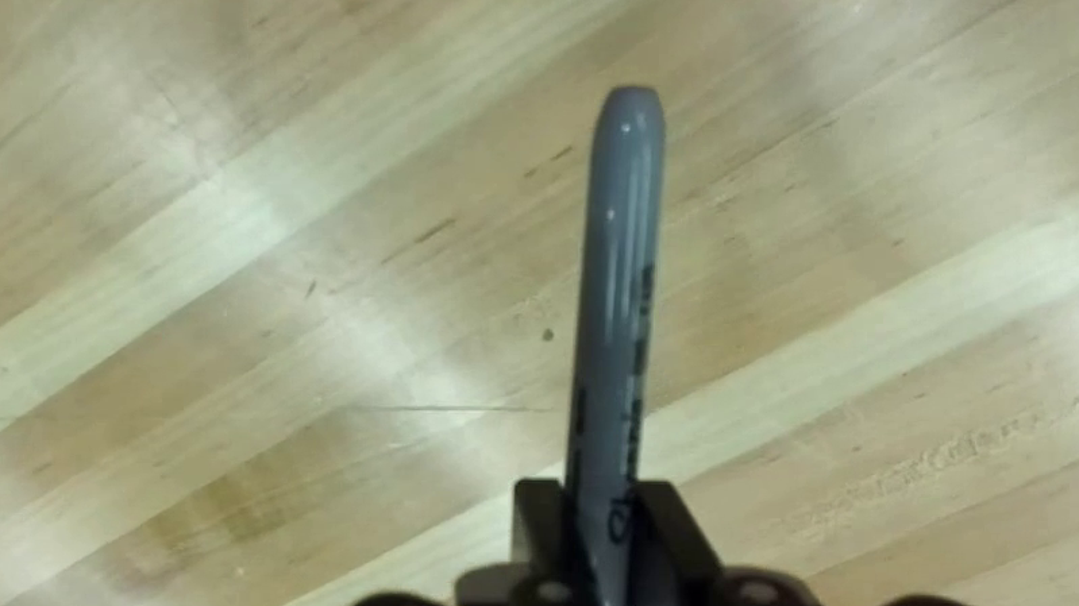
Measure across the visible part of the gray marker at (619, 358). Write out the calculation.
Real size: about 1.1 cm
Endpoints: (576, 355), (646, 361)
Size in the image = sqrt((646 - 576)^2 + (361 - 355)^2) = 70 px
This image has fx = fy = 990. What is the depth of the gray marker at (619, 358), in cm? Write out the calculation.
Distance = focal length * real size / size in the image = 990 * 1.1 / 70 = 15.6 cm
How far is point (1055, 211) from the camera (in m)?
0.26
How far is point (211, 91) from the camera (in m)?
0.26
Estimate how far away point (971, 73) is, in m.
0.24
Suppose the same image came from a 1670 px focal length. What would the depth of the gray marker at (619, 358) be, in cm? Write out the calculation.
Distance = focal length * real size / size in the image = 1670 * 1.1 / 70 = 26.2 cm
